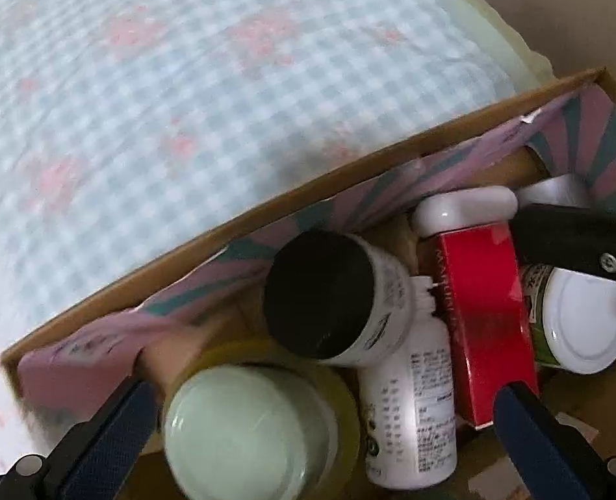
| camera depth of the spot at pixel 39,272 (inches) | 7.5 |
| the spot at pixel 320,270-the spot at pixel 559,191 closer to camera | spot at pixel 320,270 |
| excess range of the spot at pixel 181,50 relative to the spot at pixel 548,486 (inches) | 5.9 |
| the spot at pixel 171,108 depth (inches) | 8.2 |
